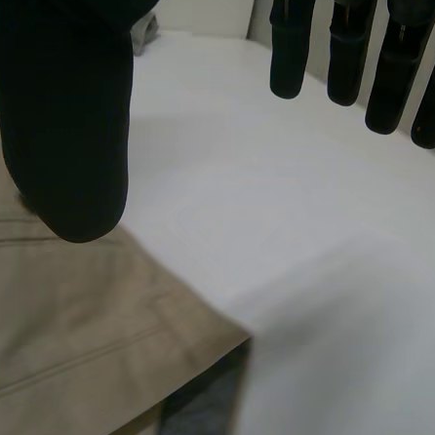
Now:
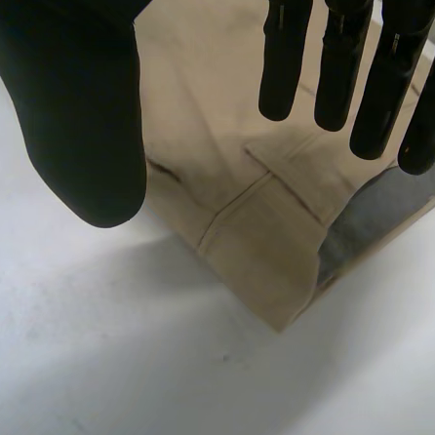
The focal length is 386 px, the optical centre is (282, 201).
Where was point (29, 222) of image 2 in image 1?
out of view
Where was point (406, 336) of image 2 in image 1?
out of view
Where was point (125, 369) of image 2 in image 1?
out of view
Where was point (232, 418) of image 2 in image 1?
out of view
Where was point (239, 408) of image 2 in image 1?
out of view
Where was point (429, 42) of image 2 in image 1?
out of view
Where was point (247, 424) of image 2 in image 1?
out of view
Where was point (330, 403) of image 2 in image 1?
out of view
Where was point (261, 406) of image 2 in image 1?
out of view
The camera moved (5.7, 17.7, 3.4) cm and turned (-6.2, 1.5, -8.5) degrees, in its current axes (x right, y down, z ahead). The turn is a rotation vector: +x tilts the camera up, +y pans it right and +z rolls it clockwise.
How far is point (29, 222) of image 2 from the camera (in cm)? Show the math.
In image 1: out of view, so can't triangulate
Depth by eye ≈ 13.4 cm
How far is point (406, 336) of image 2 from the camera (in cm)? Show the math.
In image 1: out of view, so can't triangulate
Depth by eye ≈ 16.7 cm
